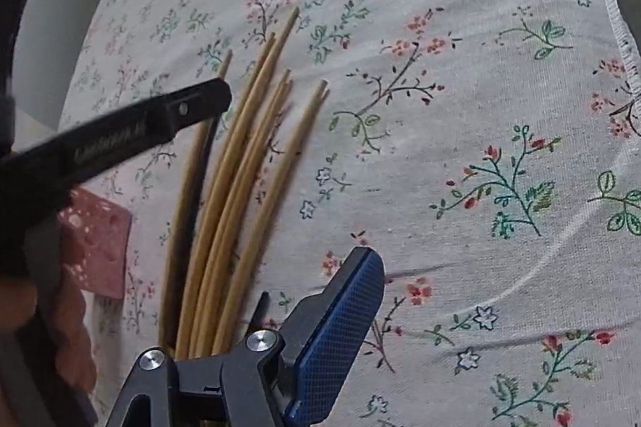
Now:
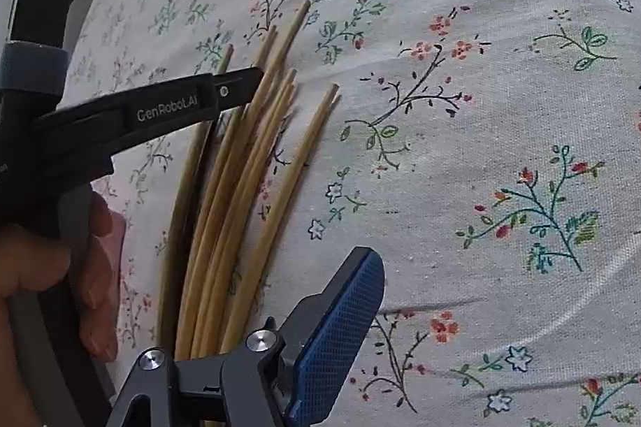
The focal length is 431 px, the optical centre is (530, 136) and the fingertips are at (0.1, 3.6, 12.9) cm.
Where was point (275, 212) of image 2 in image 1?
[270, 197]
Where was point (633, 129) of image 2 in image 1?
[587, 109]
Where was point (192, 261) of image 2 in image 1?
[195, 246]
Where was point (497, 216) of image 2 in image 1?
[465, 189]
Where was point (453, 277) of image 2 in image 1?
[427, 245]
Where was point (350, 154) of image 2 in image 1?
[338, 142]
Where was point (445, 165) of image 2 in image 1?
[420, 147]
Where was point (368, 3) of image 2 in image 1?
[354, 8]
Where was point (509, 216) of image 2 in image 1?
[476, 189]
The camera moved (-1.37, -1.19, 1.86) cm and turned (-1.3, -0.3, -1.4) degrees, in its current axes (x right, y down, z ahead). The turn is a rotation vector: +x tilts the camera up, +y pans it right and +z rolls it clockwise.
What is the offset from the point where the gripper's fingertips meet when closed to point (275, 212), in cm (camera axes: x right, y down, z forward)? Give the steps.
In image 1: (270, 197)
Lens distortion: too large to triangulate
Depth by eye ≈ 16.7 cm
Right of the camera ≈ -11.4 cm
Down from the camera ≈ 3.4 cm
From the fingertips = (right, down, depth) - fingertips = (-11.4, 3.4, 16.7) - (0.1, 3.6, 12.9) = (-11.5, -0.2, 3.8) cm
Would closing now pinch that exact spot? no
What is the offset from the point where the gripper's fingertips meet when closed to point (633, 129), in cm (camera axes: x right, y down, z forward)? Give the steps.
In image 1: (587, 109)
Lens distortion: small
Corrected for the turn = (587, 109) rotated by (1.3, 0.3, 1.4) degrees = (590, 101)
Shift in x = 590 - 633 = -43 px
Pixels from centre = 590 - 530 = 60 px
Depth = (focal length * move right - pixels from centre * move ahead) / shift = (431 * (-1.37) - 60 * 1.86) / (-43) = (-590.47 - 111.6) / (-43) = -702.07 / (-43) = 16.3 cm
Right of the camera = (x - centre x) * depth / focal length = (633 - 530) * 16.3 / 431 = 3.9 cm
Down from the camera = (y - centre y) * depth / focal length = (129 - 136) * 16.3 / 431 = -0.3 cm
From the fingertips = (right, down, depth) - fingertips = (3.9, -0.3, 16.3) - (0.1, 3.6, 12.9) = (3.8, -3.9, 3.4) cm
Would closing now pinch that exact spot? no
